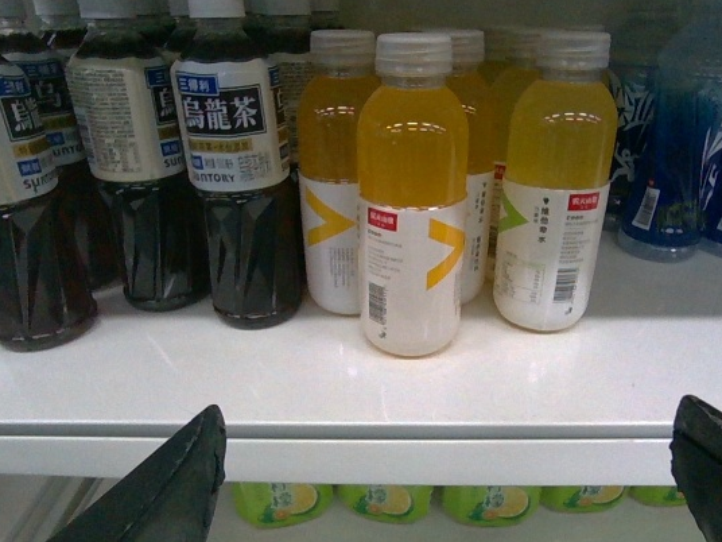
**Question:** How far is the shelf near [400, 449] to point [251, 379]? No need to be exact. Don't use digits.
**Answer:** Ten centimetres.

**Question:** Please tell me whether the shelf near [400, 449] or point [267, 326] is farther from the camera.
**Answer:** Point [267, 326].

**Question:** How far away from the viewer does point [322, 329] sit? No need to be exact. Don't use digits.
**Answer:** Thirty-seven centimetres.

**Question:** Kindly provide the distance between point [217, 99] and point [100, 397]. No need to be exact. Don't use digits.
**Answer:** Nineteen centimetres.

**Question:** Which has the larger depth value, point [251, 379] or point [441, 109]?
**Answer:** Point [251, 379].

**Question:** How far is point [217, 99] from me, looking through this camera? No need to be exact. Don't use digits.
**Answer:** Thirty-one centimetres.

